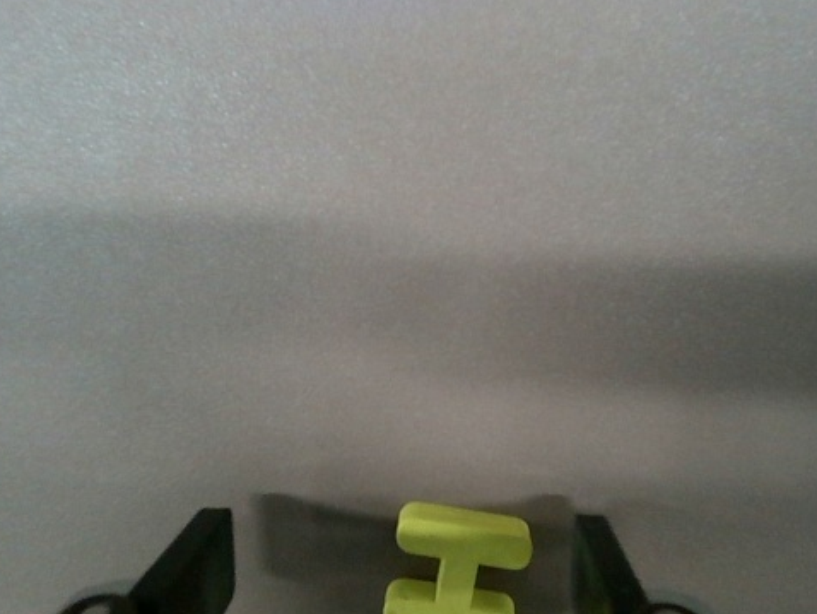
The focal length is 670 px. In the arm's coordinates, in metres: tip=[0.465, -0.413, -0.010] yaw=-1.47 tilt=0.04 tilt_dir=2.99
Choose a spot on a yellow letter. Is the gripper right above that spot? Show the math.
Yellow letter: at (457, 573)
Spot straight below the gripper: (403, 553)
Offset right in the image: about 0.013 m
Offset up in the image: about 0.002 m
Image right, in the arm's axes = (cos(yaw), sin(yaw)) = (cos(-1.47), sin(-1.47)) = (0.101, -0.995)
Image up, in the arm's axes = (-sin(yaw), cos(yaw)) = (0.995, 0.101)
Move = offset right * image right + offset up * image up = 0.013 * (0.101, -0.995) + 0.002 * (0.995, 0.101) = (0.003, -0.013) m
Target = tip + move = (0.465, -0.413) + (0.003, -0.013) = (0.468, -0.426) m
Distance to move = sqrt(0.003^2 + (-0.013)^2) = 0.013 m
Lined up (within 0.02 m)? 0.013 < 0.02, so yes
